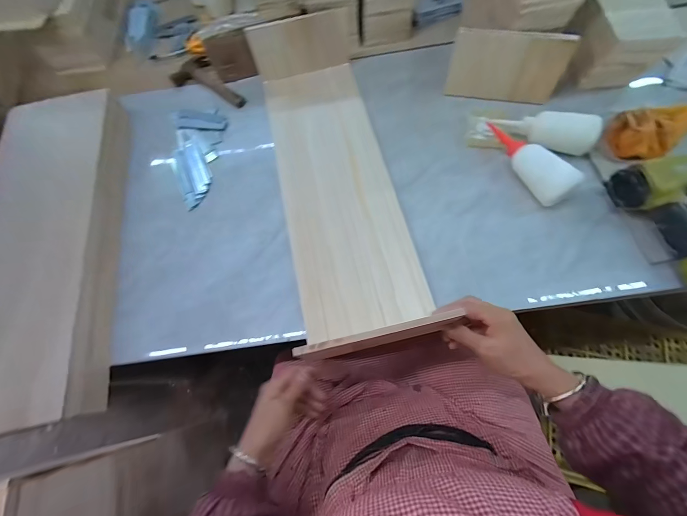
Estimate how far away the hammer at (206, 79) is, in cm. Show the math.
Edges: (169, 75), (246, 102)
True size across the line of sight ~ 17.9 cm
Apparent size = sqrt((246 - 169)**2 + (102 - 75)**2) = 82 px
Focal length ~ 290 px
Depth = focal length * true size / apparent size = 290 * 17.9 / 82 = 63.3 cm
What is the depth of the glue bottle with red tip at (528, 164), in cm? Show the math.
Edges: (486, 122), (558, 201)
True size across the line of sight ~ 18.2 cm
Apparent size = sqrt((558 - 486)**2 + (201 - 122)**2) = 107 px
Depth = focal length * true size / apparent size = 290 * 18.2 / 107 = 49.3 cm
